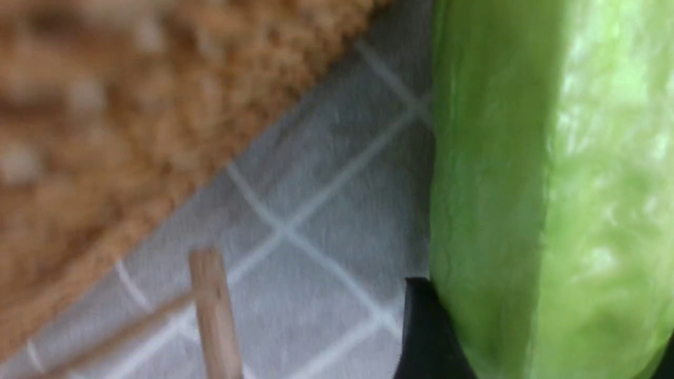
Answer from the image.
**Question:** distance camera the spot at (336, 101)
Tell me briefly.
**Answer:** The camera is separated from the spot at (336, 101) by 126 millimetres.

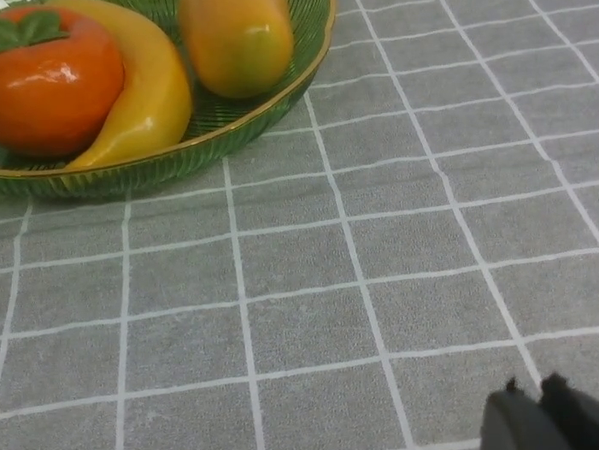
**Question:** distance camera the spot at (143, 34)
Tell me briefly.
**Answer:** The camera is separated from the spot at (143, 34) by 393 millimetres.

